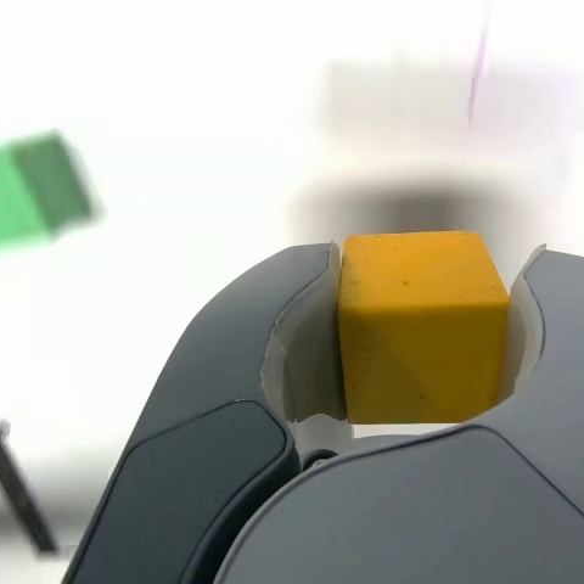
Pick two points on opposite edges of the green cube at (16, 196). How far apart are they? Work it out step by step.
Real size ≈ 3.8 cm
Edges: (3, 146), (27, 239)
Size in pixels = √((27 − 3)² + (239 − 146)²) = 96 px
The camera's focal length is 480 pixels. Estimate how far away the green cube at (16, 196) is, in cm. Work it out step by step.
Distance from the camera = focal length × real size / size in pixels = 480 × 3.8 / 96 = 19.0 cm
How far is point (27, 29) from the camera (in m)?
0.198
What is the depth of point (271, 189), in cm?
23.4
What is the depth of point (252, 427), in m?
0.071
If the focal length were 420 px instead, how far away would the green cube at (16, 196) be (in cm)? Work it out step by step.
Distance from the camera = focal length × real size / size in pixels = 420 × 3.8 / 96 = 16.6 cm
